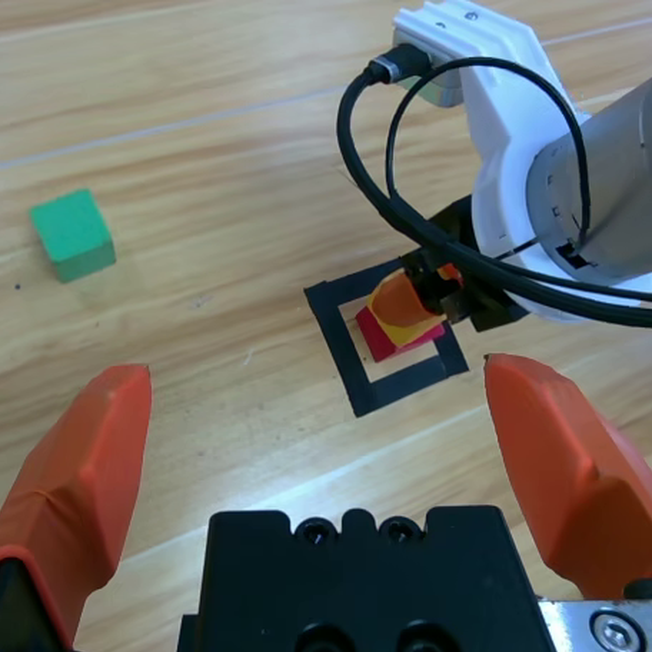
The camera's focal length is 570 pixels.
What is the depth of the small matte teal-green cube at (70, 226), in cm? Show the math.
Actual size: about 5.1 cm
Edge pixels: (58, 198), (90, 271)
Size in the image = sqrt((90 - 58)^2 + (271 - 198)^2) = 80 px
Depth = focal length * actual size / size in the image = 570 * 5.1 / 80 = 36.3 cm
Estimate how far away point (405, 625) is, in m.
0.065
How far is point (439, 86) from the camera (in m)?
0.269
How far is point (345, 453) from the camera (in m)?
0.401
